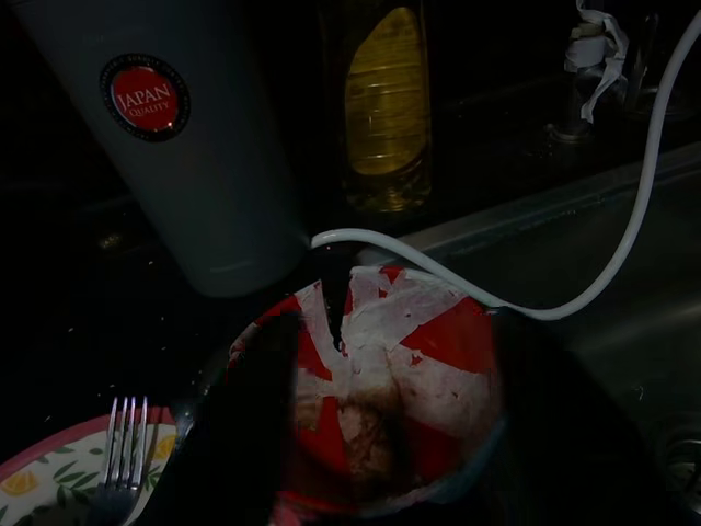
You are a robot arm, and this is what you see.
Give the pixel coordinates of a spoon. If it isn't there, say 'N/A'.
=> N/A
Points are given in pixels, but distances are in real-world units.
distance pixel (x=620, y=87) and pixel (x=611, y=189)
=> 9.7 centimetres
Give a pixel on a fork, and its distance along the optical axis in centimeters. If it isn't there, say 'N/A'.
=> (x=115, y=450), 23.7 centimetres
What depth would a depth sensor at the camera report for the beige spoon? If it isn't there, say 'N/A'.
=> N/A
